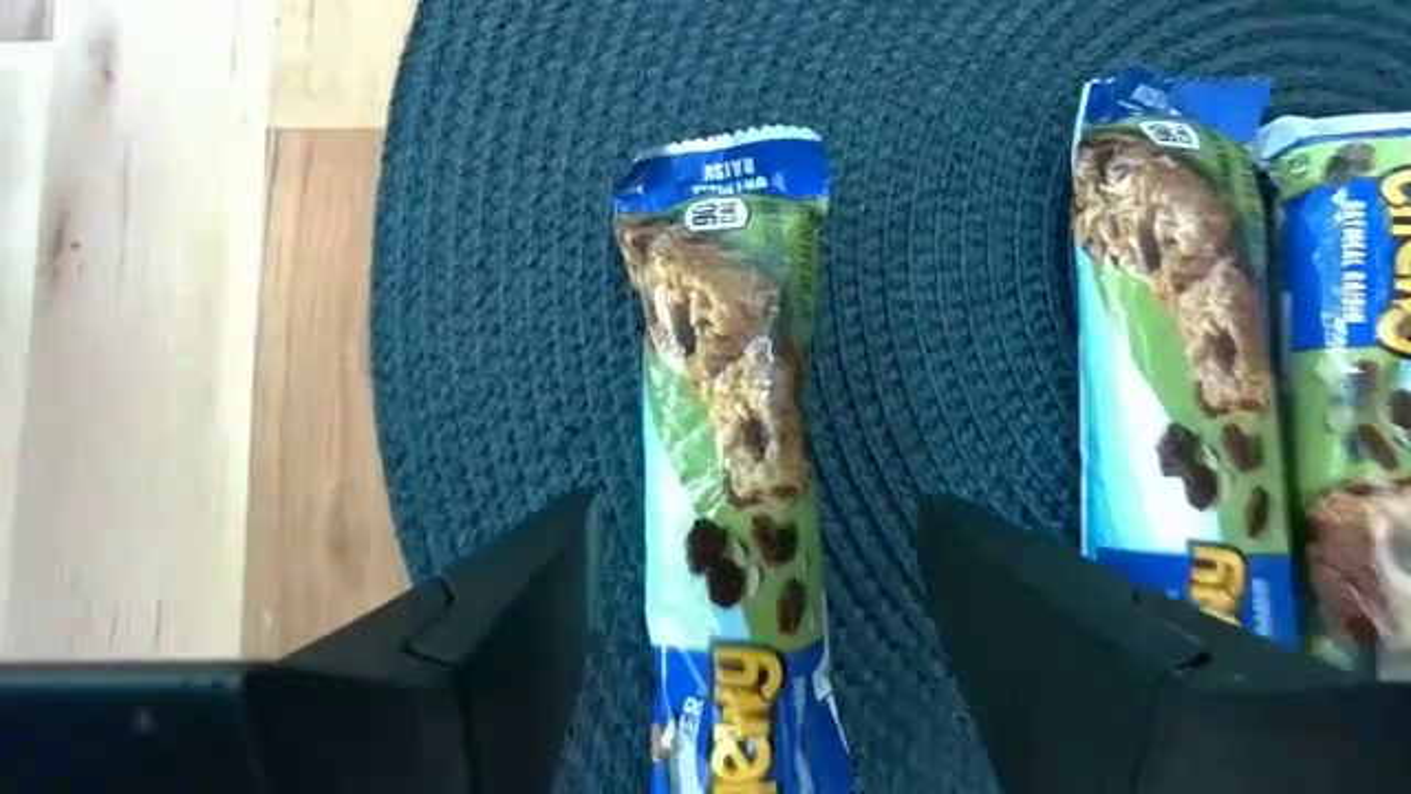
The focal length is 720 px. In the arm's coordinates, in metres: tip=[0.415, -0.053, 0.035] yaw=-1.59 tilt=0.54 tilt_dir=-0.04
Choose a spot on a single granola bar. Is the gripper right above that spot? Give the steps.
Single granola bar: at (728, 462)
Going straight down, the gripper lands at: (773, 528)
Offset right in the image ≈ -0.007 m
Offset up in the image ≈ 0.011 m
Image right, in the arm's axes = (cos(yaw), sin(yaw)) = (cos(-1.59), sin(-1.59)) = (-0.019, -1.000)
Image up, in the arm's axes = (-sin(yaw), cos(yaw)) = (1.000, -0.019)
Move = offset right × image right + offset up × image up = -0.007 × (-0.019, -1.000) + 0.011 × (1.000, -0.019) = (0.011, 0.007) m
New position = tip + move = (0.415, -0.053) + (0.011, 0.007) = (0.426, -0.046) m
Distance to move = √(0.011² + 0.007²) = 0.013 m
Lined up (within 0.02 m)? 0.013 < 0.02, so yes
